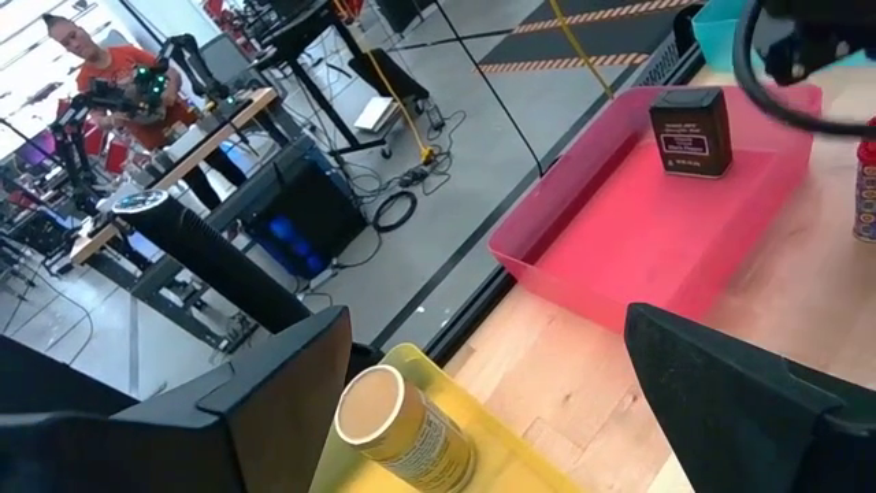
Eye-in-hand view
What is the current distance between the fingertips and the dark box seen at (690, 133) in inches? Around 15.6 in
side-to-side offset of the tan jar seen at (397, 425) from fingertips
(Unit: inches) Left 1.5 in
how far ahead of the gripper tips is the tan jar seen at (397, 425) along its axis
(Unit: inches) Around 5.2 in
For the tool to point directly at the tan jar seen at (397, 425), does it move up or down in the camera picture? Down
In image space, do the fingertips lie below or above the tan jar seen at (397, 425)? Above
